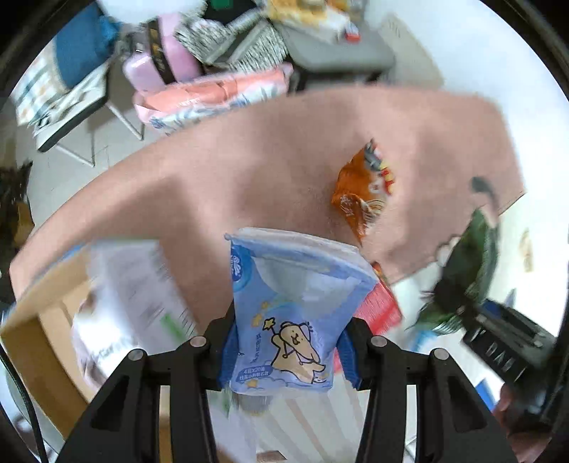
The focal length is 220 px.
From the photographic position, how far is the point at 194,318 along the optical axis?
0.212 m

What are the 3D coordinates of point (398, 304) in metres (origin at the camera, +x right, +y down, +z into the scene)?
(0.146, 0.080, 0.249)

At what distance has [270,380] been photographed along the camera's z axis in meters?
0.085

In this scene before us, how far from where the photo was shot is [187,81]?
52.4cm

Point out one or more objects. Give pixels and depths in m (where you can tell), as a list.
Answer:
- pink cat rug [249,171]: 0.211 m
- cardboard box [46,331]
- red pack [381,303]
- cartoon dog [294,351]: 0.087 m
- orange snack bag [366,189]: 0.193 m
- white pack [132,296]

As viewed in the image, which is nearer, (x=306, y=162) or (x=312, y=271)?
(x=312, y=271)

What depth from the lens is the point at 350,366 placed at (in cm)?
7.5

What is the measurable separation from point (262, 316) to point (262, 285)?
0.045ft

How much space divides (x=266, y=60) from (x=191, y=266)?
688 millimetres

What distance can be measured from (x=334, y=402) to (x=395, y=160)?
1.121 feet

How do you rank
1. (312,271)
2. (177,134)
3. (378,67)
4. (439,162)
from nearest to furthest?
(312,271), (177,134), (439,162), (378,67)

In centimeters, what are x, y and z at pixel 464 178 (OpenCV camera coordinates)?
(29.0, -10.4, 25.4)

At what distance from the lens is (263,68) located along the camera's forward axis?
21.46 inches

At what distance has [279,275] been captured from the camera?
0.291ft

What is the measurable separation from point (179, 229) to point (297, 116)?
176mm

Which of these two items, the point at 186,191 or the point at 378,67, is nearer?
the point at 186,191

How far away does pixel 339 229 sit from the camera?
0.751ft

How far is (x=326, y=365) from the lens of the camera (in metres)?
0.090
